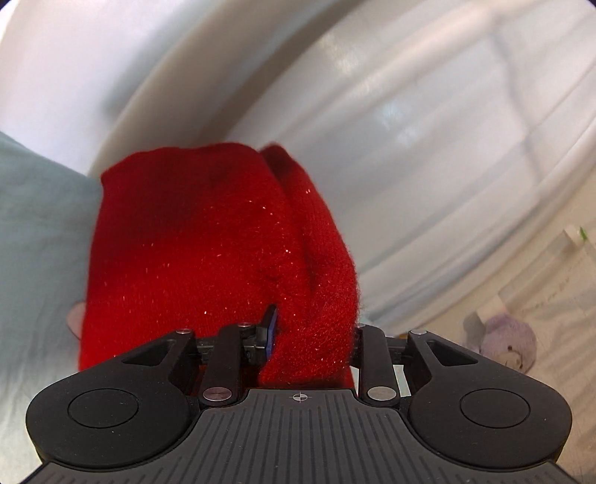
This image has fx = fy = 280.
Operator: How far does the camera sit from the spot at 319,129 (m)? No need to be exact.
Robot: About 0.32 meters.
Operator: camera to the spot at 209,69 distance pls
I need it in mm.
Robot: Around 225 millimeters.
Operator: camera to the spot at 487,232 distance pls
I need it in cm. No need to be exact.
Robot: Estimated at 55 centimeters.
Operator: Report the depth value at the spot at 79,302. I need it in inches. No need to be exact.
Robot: Approximately 7 inches.
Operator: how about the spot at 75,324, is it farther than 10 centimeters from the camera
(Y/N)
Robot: Y
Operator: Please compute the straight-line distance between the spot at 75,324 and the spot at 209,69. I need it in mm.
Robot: It comes to 261 millimeters.
